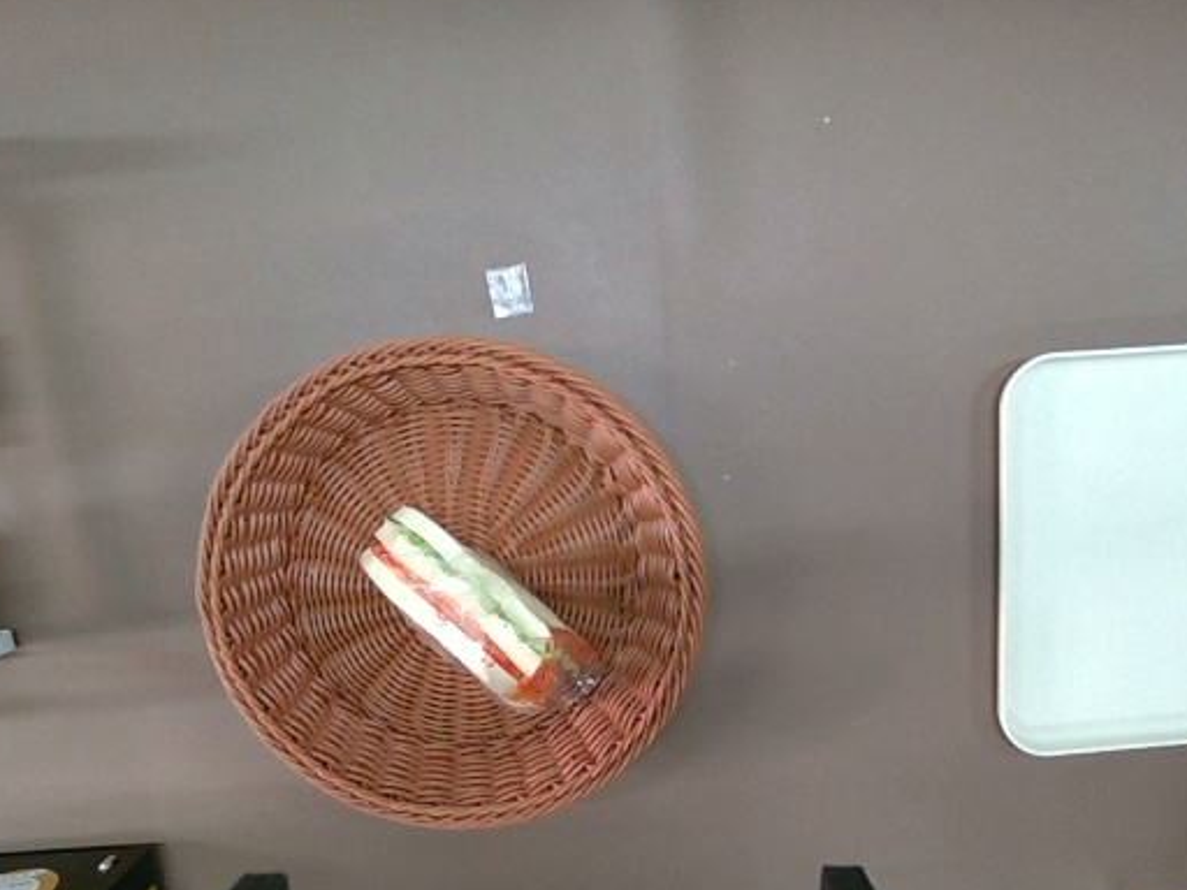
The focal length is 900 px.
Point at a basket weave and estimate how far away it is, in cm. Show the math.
Pixel: (483, 434)
Edges: (198, 582), (705, 582)
Size in pixels = 705 - 198 = 507 px
True size ≈ 29.5 cm
Distance = focal length * true size / size in pixels = 900 * 29.5 / 507 = 52.4 cm
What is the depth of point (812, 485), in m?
0.575
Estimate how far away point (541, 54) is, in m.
0.528
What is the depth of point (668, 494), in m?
0.518
